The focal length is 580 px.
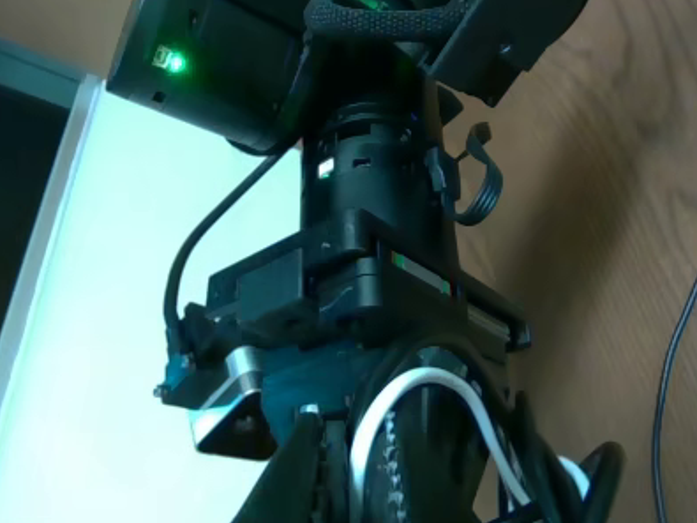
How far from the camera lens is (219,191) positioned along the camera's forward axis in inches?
35.66

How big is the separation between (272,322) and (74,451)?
0.539 meters

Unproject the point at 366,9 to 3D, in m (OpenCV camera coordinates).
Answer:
(0.006, -0.082, 0.185)

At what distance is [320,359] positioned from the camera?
0.170 m

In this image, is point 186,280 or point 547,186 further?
point 186,280

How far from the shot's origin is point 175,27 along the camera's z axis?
0.558 ft

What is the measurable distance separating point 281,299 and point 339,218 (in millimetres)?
27

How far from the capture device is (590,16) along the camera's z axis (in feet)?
1.787

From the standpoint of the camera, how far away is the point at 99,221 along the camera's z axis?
762 mm

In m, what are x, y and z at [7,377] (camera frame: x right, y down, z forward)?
(-0.358, 0.121, 0.609)

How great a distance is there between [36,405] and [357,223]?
1.896 ft

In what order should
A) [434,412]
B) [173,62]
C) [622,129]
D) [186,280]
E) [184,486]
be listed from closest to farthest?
[434,412]
[173,62]
[622,129]
[184,486]
[186,280]

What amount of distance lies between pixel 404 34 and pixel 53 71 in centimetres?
87.7

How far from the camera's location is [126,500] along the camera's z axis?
60.0cm

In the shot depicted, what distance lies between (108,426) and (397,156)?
561 mm

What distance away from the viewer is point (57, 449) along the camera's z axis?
0.593 m

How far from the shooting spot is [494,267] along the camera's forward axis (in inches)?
22.14

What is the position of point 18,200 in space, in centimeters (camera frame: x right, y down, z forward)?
(-49.3, -9.1, 85.8)

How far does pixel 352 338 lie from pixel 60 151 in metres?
0.797

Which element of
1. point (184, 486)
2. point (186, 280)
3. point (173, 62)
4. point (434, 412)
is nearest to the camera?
point (434, 412)

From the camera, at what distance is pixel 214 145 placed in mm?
958

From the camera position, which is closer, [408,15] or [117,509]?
[408,15]
